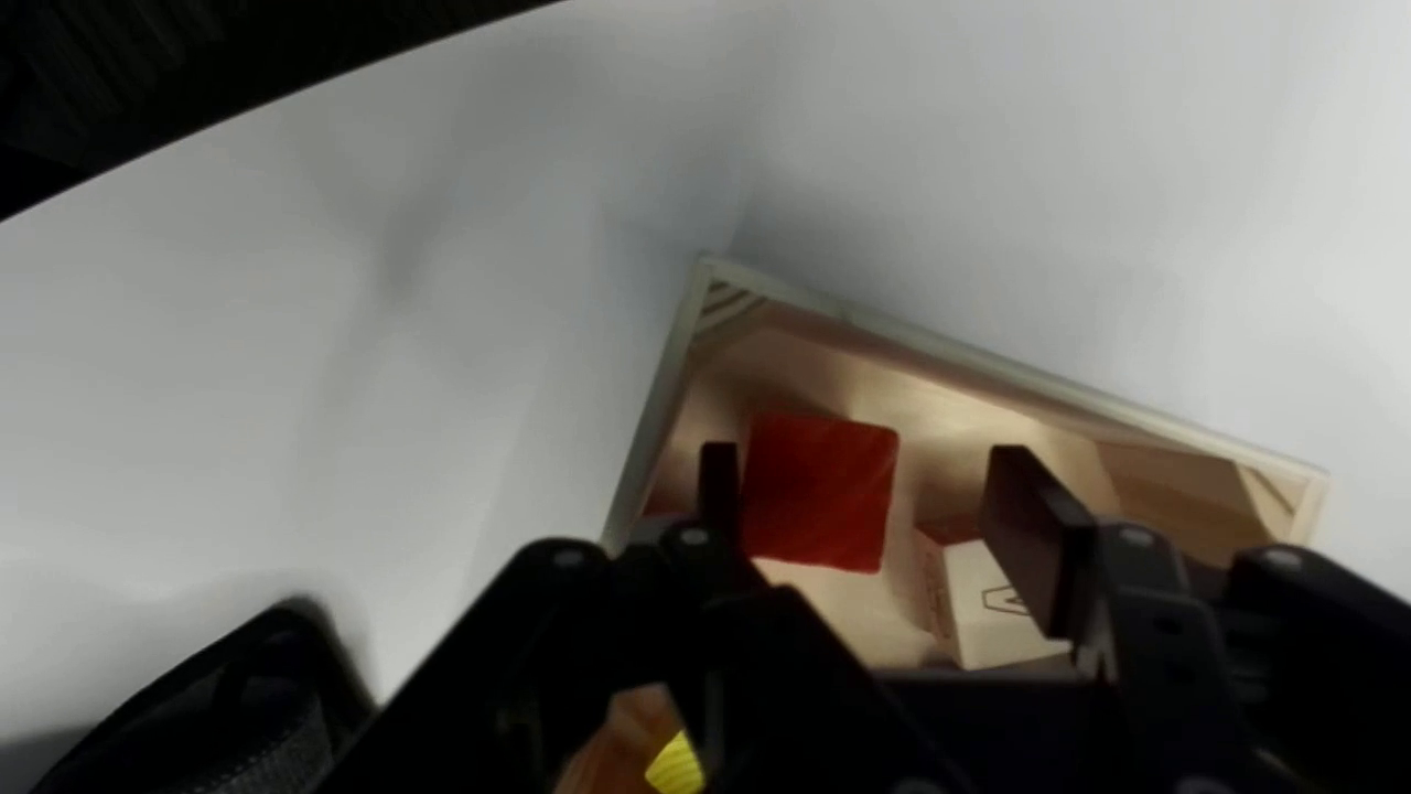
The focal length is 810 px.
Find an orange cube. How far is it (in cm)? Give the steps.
Location: (821, 493)
Edges: (805, 565), (826, 415)
Size in pixels = √((826 − 805)² + (565 − 415)²) = 151 px
Real size ≈ 3.3 cm
Depth = focal length × real size / size in pixels = 810 × 3.3 / 151 = 17.7 cm
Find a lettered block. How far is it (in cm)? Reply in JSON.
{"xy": [992, 629], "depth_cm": 19.0}
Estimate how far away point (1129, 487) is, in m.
0.210
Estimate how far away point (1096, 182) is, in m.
0.221
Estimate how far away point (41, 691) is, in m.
0.225
